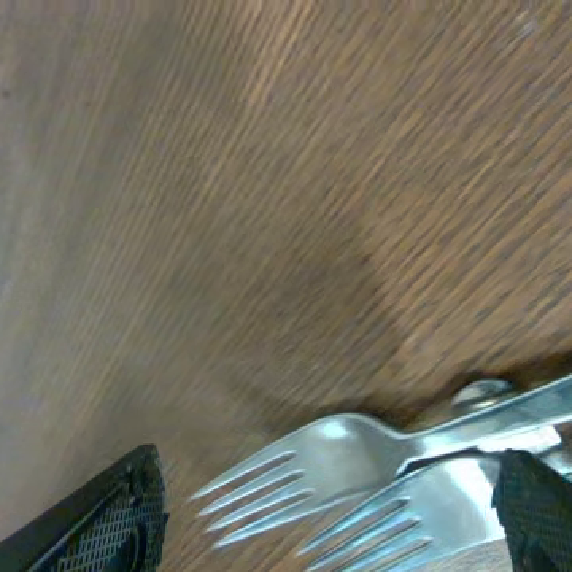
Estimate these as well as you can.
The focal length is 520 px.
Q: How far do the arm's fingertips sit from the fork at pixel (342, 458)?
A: 2.6 inches.
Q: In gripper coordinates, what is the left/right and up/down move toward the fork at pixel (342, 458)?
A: Right: 0.2 inches, down: 1.7 inches.
